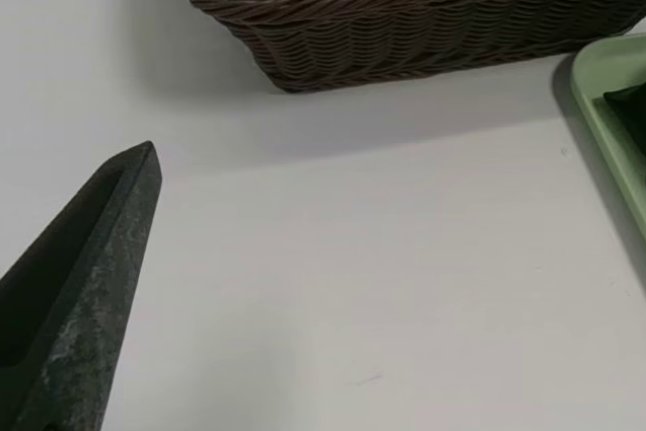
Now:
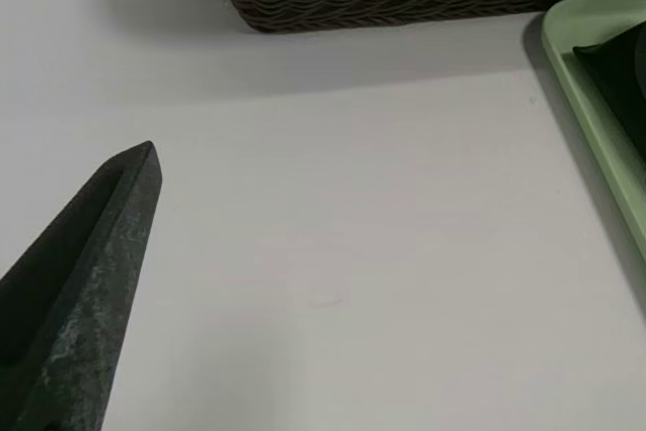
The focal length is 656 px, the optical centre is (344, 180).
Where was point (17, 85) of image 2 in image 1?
[55, 161]
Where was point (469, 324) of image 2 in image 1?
[508, 396]
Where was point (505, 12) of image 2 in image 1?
[533, 57]
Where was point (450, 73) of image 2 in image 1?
[480, 126]
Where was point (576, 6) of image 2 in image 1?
[606, 48]
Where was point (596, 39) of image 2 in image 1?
[628, 82]
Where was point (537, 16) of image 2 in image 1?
[566, 59]
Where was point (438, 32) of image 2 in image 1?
[466, 83]
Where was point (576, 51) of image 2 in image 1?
[607, 97]
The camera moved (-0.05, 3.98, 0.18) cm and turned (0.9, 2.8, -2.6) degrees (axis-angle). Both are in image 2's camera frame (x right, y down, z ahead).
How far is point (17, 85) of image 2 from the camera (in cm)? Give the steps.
Match in image 1: (55, 161)
Lens distortion: small
Corrected for the turn = (55, 161) rotated by (-0.9, -2.8, 2.6) degrees = (17, 157)
Disparity in y = 157 − 85 = 72 px
Pixels from centre = 157 − 180 = -23 px
Depth = (focal length × move down − pixels from centre × move ahead) ÷ disparity = (656 × 3.98 − (-23) × 0.18) ÷ 72 = (2610.88 − (-4.14)) ÷ 72 = 2615.02 ÷ 72 = 36.3 cm
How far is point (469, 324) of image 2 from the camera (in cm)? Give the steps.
Match in image 1: (508, 396)
Lens distortion: small
Corrected for the turn = (508, 396) rotated by (-0.9, -2.8, 2.6) degrees = (465, 412)
Disparity in y = 412 − 324 = 88 px
Pixels from centre = 412 − 180 = 232 px
Depth = (focal length × move down − pixels from centre × move ahead) ÷ disparity = (656 × 3.98 − 232 × 0.18) ÷ 88 = (2610.88 − 41.76) ÷ 88 = 2569.12 ÷ 88 = 29.2 cm
